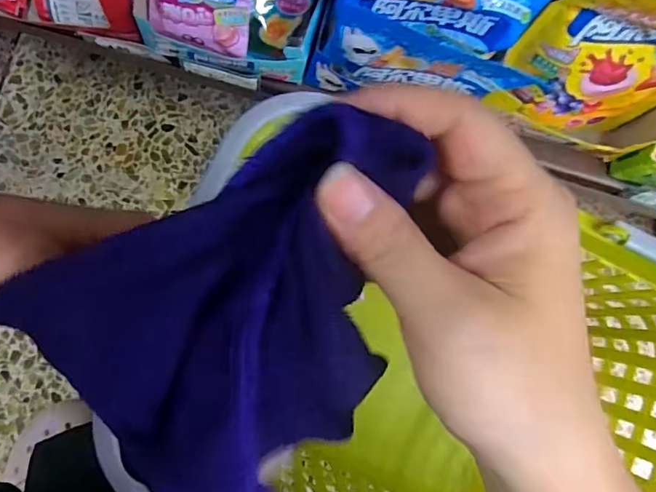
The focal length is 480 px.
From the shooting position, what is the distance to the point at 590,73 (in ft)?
1.127

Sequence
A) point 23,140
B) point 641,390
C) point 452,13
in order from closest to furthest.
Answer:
point 452,13
point 641,390
point 23,140

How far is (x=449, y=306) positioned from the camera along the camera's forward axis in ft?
0.433

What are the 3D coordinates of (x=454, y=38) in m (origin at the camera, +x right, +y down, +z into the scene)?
(0.075, -0.129, 0.317)

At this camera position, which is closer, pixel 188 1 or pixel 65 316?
pixel 65 316

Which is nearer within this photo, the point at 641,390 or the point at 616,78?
the point at 616,78

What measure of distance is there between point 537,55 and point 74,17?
333 mm

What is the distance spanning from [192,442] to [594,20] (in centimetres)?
32.5

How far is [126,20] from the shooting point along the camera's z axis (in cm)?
32.2

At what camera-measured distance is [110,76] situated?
50.1cm

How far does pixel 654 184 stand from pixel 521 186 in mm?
328

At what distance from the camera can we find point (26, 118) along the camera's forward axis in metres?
0.481

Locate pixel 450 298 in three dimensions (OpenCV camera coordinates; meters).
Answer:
(0.030, 0.013, 0.132)

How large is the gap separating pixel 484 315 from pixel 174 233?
86mm

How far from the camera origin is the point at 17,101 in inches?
18.89

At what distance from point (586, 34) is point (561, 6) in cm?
2.6

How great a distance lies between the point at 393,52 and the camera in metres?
0.295

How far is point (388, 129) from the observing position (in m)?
0.124

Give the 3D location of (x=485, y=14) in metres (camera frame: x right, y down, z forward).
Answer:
(0.087, -0.134, 0.296)

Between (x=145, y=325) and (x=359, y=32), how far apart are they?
217mm

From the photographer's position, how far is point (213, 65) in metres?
0.353

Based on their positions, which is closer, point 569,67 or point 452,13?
point 452,13

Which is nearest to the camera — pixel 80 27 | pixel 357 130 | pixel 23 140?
pixel 357 130
